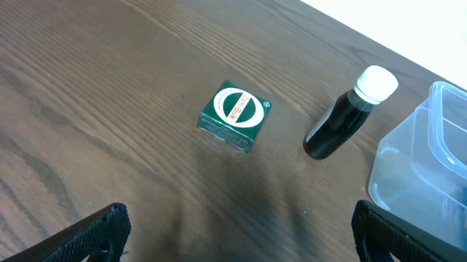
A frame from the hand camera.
Which is nearer to us in this shot, the dark bottle @ (341, 121) or the white cap @ (376, 84)?
[1] the dark bottle
[2] the white cap
Answer:
[2]
Verify: width of the small green box @ (234, 113) > 0.08 m?
[1] No
[2] Yes
Answer:
[1]
Would the white cap @ (376, 84) make it through a 0.02 m-wide passage?
[1] No
[2] Yes
Answer:
[1]
Grasp planning: width of the dark bottle @ (341, 121)?
[1] 0.021 m
[2] 0.033 m
[3] 0.013 m
[4] 0.008 m
Answer:
[2]
What's the overall length of the dark bottle @ (341, 121)?
[1] 0.028 m
[2] 0.057 m
[3] 0.116 m
[4] 0.014 m
Answer:
[3]
Depth reading at the container @ (417, 186)?
[1] 0.131 m
[2] 0.224 m
[3] 0.077 m
[4] 0.382 m
Answer:
[2]
